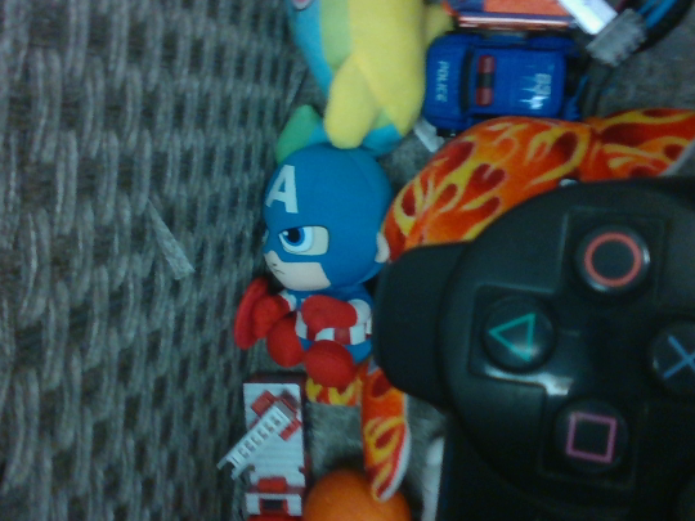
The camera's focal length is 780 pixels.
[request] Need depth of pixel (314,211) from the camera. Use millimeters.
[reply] 400 mm.
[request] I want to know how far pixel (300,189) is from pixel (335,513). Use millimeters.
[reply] 189 mm.
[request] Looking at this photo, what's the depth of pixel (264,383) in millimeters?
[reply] 466 mm.
